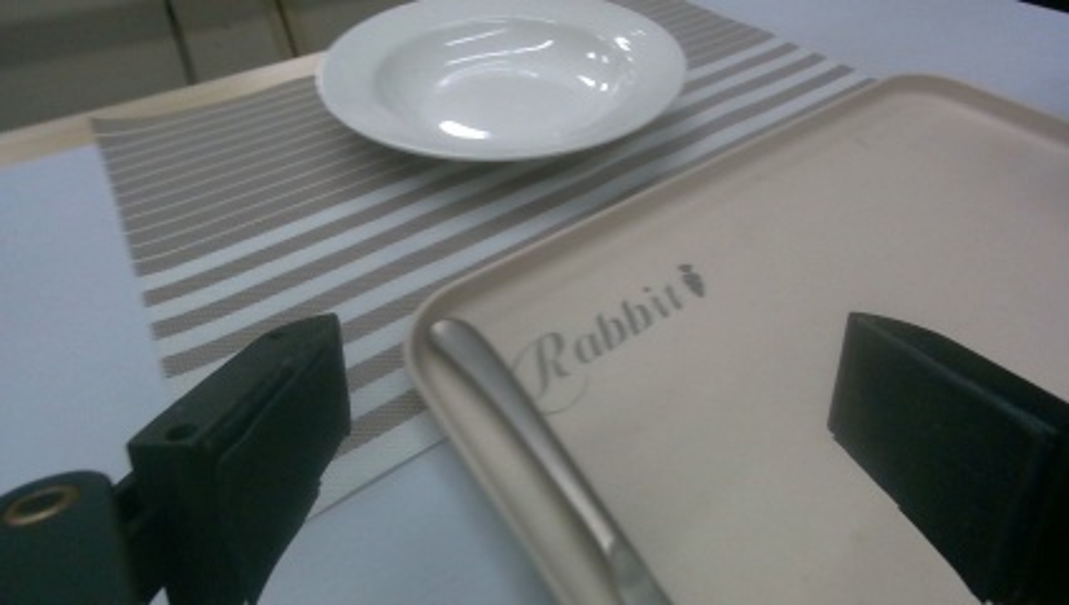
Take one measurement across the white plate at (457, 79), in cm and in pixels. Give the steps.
True size: about 20.0 cm
Opposite edges: (318, 80), (681, 80)
Apparent size = 681 - 318 = 363 px
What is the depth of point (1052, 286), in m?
0.238
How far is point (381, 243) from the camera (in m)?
0.260
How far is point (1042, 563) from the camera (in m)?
0.062
